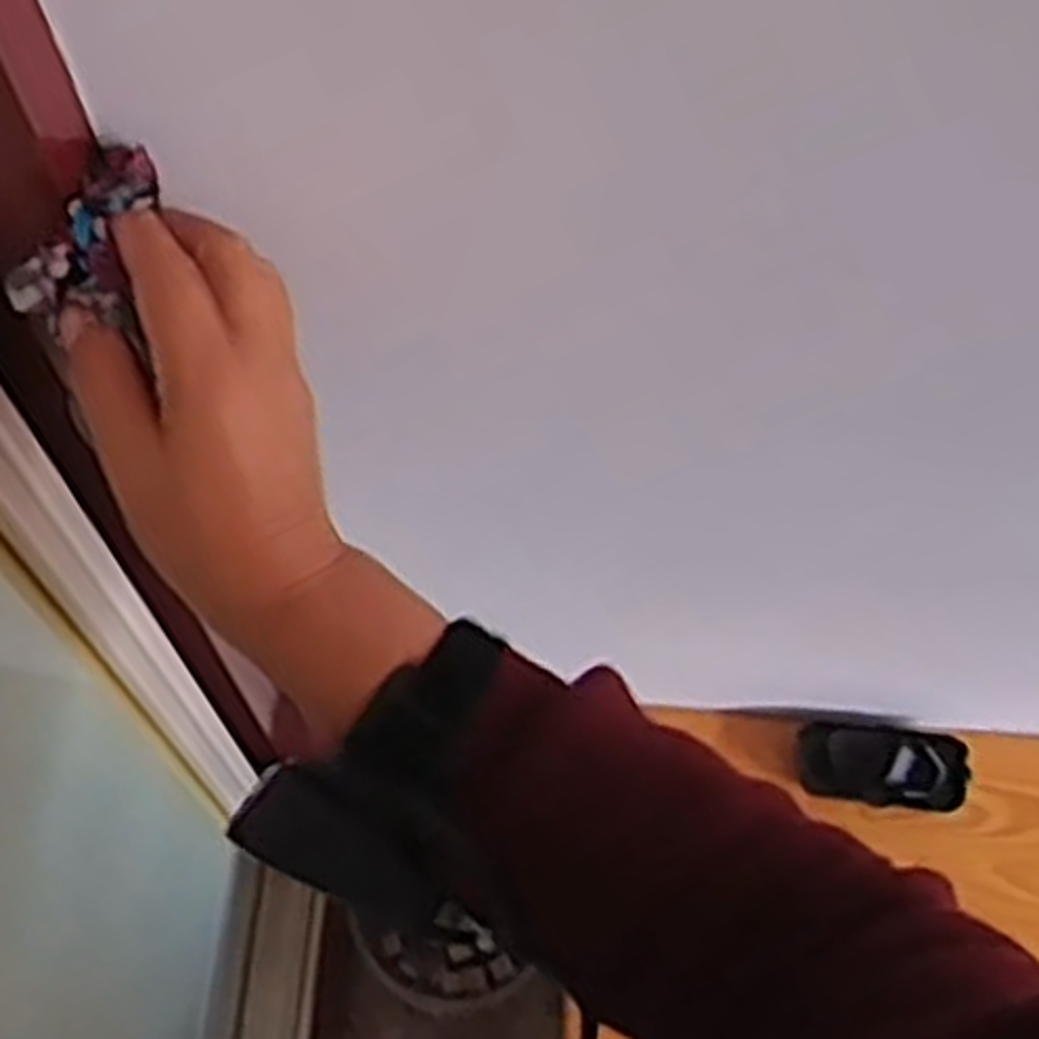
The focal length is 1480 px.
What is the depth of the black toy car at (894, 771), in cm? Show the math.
Edges: (796, 757), (971, 774)
True size ≈ 12.1 cm
Apparent size = √((971 − 796)² + (774 − 757)²) = 176 px
Distance = focal length × true size / apparent size = 1480 × 12.1 / 176 = 101.8 cm
